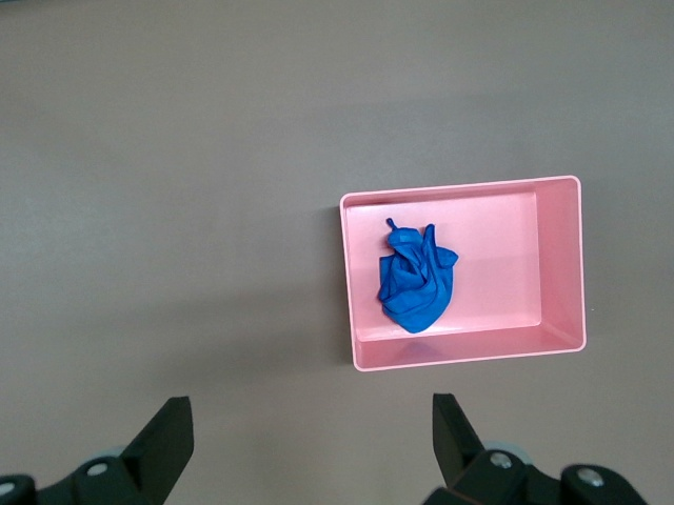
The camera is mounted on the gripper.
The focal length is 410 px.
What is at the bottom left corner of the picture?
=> It is a black gripper finger with a visible screw head.
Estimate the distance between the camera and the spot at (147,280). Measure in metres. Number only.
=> 0.635
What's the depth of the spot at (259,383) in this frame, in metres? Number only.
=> 0.652
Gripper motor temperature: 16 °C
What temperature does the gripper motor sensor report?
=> The gripper motor temperature is 16 °C.
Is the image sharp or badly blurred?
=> Fairly sharp
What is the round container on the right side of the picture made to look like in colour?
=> It's rectangular, not round, and pink.
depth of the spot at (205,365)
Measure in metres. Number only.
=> 0.648
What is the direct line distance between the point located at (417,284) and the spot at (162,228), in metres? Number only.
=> 0.399
